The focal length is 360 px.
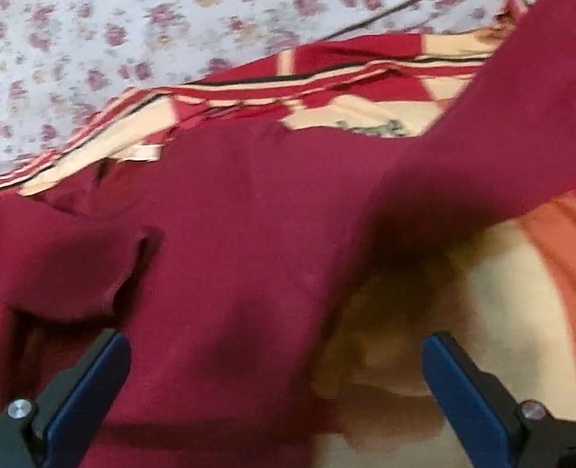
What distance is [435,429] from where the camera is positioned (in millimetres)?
129

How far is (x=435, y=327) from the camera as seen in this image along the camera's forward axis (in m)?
0.155

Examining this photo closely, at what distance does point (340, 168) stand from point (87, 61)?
33.9cm

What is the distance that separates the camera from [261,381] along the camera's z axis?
0.487 feet

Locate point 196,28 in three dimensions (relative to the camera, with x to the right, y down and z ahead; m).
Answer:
(-0.094, -0.215, 0.319)

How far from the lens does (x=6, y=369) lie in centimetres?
17.7

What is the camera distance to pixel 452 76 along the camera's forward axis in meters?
0.287

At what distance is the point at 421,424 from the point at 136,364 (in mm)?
149

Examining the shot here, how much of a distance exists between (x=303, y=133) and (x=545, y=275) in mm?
192

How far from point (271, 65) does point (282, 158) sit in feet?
0.447

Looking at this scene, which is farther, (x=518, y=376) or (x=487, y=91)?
(x=487, y=91)

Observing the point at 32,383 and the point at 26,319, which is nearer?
the point at 32,383

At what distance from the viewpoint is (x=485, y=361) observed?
0.138 m

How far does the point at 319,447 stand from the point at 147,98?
14.50 inches

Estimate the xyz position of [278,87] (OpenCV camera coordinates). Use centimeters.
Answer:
(-0.9, -14.1, 32.2)

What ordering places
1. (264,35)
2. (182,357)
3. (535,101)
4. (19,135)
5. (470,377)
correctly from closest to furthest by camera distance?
(470,377) → (182,357) → (535,101) → (264,35) → (19,135)

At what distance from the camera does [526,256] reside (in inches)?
6.19

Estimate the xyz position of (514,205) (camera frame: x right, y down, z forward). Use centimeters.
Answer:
(12.6, -1.5, 16.7)

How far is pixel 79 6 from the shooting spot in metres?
0.306

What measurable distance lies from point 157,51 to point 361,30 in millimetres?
217

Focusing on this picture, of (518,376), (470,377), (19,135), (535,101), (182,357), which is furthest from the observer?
(19,135)

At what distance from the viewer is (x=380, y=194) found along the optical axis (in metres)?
0.160

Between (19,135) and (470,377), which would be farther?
(19,135)
